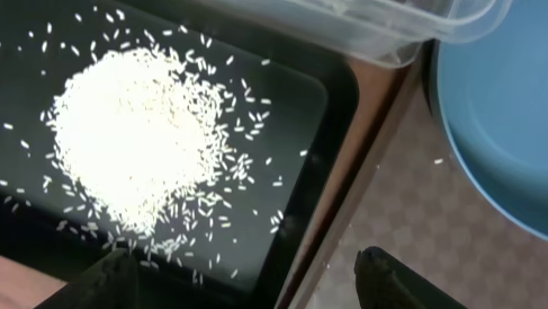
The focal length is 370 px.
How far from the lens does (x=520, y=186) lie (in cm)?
26.3

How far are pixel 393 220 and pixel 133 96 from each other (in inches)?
7.89

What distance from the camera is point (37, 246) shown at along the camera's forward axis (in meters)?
0.25

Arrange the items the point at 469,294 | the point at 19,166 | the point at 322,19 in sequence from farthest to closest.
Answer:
the point at 469,294 > the point at 19,166 > the point at 322,19

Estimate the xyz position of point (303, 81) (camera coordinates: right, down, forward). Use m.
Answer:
(0.020, -0.050, 0.252)

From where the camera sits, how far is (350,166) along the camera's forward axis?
0.26m

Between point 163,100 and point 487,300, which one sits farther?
point 487,300

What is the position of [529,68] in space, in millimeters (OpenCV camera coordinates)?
(173, -59, 259)

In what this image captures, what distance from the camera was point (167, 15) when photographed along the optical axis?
9.53 inches

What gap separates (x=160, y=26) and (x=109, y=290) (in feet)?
0.68

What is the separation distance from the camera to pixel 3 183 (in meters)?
0.25

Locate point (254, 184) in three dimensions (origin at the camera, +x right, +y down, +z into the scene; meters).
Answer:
(-0.014, 0.021, 0.256)

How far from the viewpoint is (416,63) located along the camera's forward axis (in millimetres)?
255

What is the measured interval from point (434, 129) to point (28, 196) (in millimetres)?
291

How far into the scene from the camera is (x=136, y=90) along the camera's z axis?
0.25 meters

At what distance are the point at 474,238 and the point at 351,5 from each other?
19.7cm

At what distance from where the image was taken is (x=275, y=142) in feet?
0.84

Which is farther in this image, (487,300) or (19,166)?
(487,300)

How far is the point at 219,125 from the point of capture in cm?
25.1

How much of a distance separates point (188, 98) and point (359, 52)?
11.8 cm

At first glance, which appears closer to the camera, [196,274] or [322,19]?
[322,19]

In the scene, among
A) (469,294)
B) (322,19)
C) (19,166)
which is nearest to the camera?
(322,19)

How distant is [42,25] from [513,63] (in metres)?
0.33
